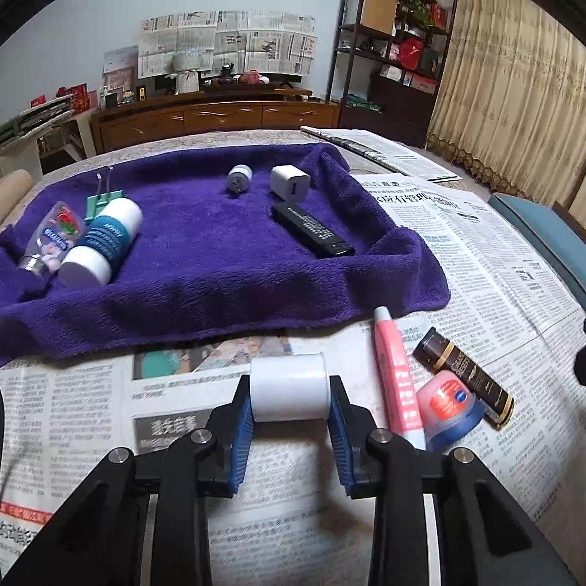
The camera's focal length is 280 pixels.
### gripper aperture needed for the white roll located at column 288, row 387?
About 3.1 centimeters, judging by the image.

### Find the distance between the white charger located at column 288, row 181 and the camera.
Looks like 22.0 centimeters.

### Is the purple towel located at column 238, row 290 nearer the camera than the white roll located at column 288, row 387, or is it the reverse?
The white roll.

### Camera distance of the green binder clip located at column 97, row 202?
About 19.8 centimeters.

